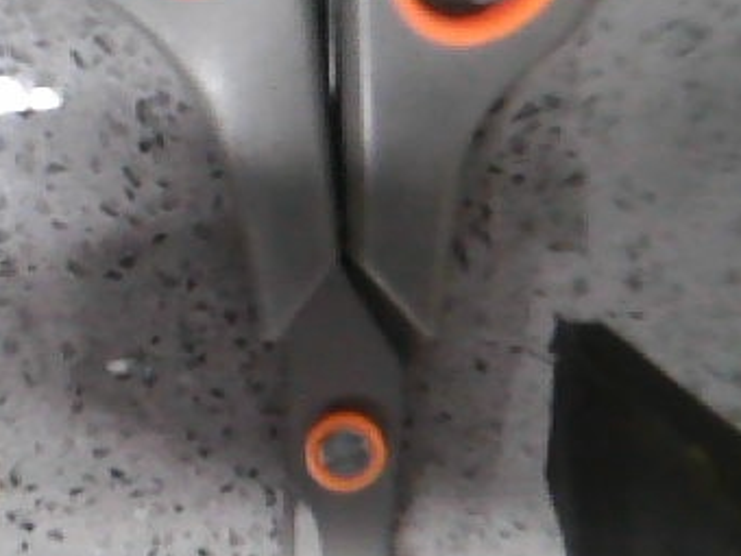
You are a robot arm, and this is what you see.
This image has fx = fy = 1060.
Prompt: Measure the sideways offset of the scissors at [317, 123] from the jaws.
Response: 0.6 cm right.

Prompt: What's the camera's distance to the scissors at [317, 123]?
Response: 13.2 cm.

